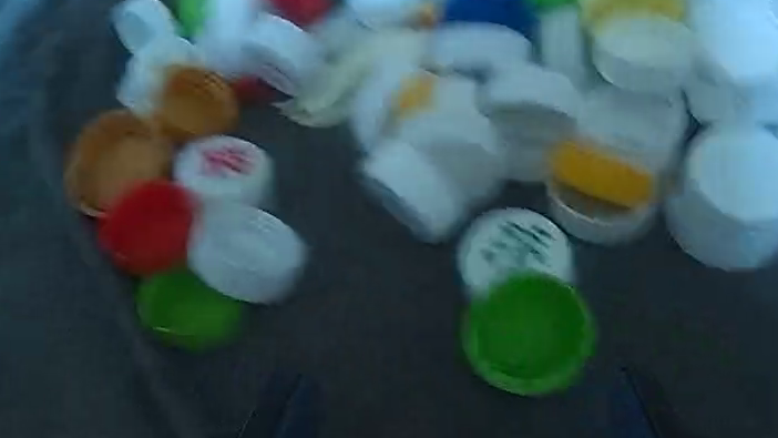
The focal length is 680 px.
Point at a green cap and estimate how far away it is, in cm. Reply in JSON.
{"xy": [529, 332], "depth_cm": 16.1}
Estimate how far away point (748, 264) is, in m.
0.171
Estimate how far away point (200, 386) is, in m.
0.177
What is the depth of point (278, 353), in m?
0.181
